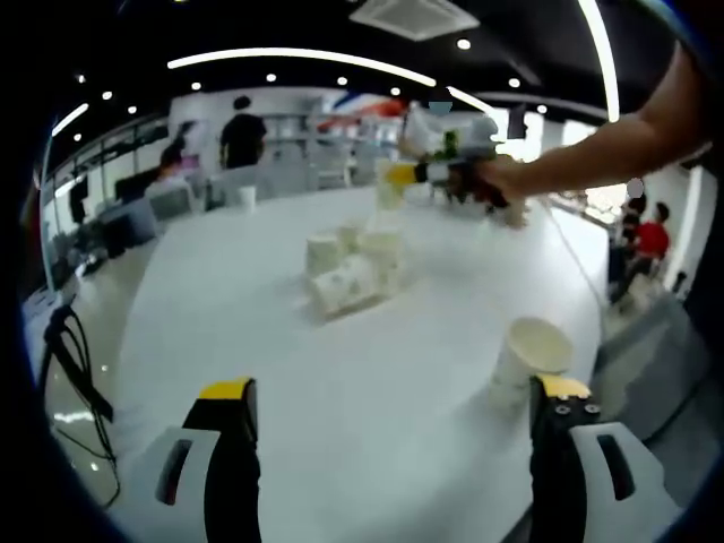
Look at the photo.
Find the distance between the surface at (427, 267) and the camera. It's 0.475 meters away.
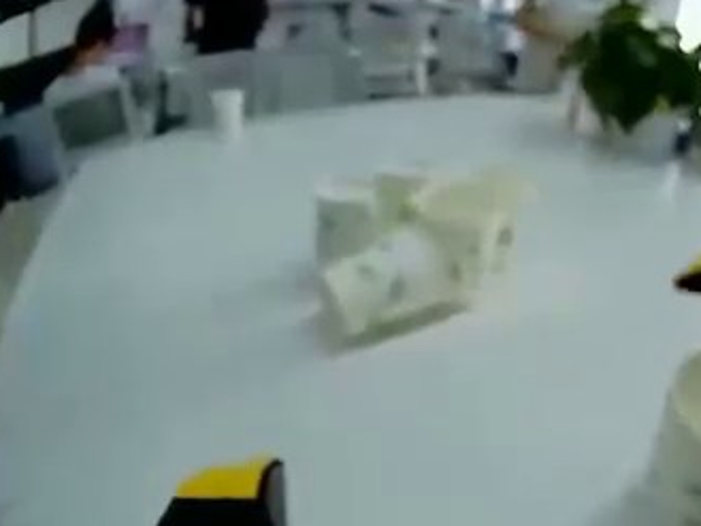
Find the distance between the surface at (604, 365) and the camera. It's 0.285 meters away.
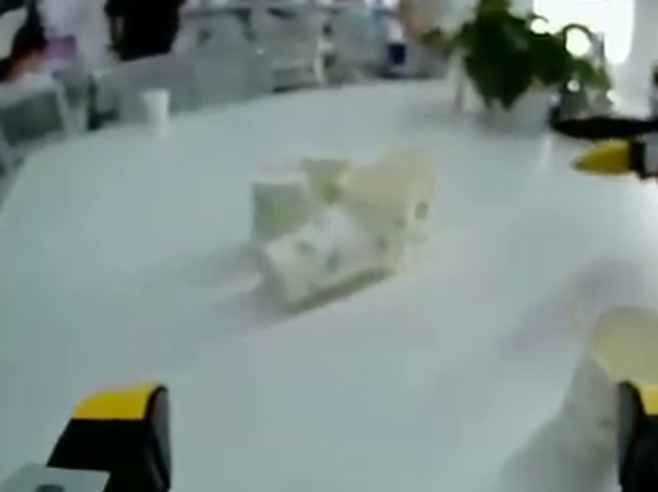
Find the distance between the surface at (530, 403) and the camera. It's 0.231 meters away.
